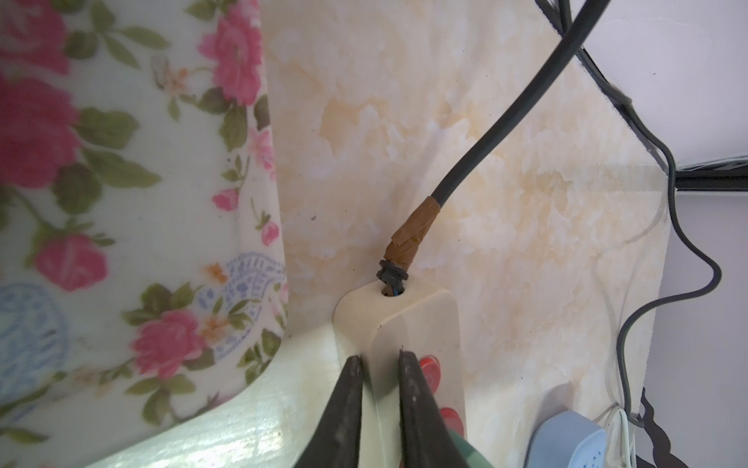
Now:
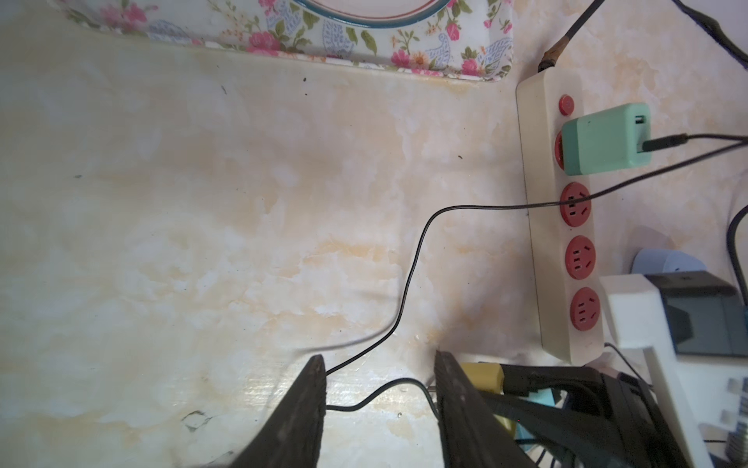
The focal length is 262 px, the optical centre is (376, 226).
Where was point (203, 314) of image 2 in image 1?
out of view
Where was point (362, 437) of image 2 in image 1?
out of view
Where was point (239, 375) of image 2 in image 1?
out of view
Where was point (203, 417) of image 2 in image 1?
out of view
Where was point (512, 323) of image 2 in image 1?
out of view
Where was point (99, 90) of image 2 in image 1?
out of view
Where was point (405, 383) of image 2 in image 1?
out of view
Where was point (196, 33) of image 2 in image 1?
out of view
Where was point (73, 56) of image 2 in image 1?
out of view
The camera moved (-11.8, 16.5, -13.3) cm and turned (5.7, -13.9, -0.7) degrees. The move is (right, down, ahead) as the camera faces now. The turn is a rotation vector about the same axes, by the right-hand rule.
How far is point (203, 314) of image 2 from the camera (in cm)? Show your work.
In image 1: out of view, so can't triangulate
Depth by eye ≈ 16.4 cm
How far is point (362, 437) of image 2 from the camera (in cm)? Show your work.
In image 1: out of view, so can't triangulate
Depth by eye ≈ 20.1 cm
